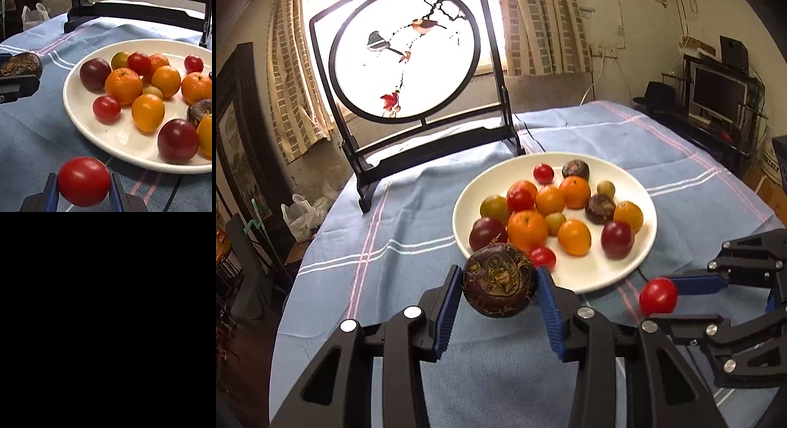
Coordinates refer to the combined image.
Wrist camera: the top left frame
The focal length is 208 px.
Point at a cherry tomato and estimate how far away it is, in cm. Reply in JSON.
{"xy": [83, 181], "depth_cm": 10.6}
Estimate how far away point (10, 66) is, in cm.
15.7
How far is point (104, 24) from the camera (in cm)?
48.6
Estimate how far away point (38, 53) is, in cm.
41.2
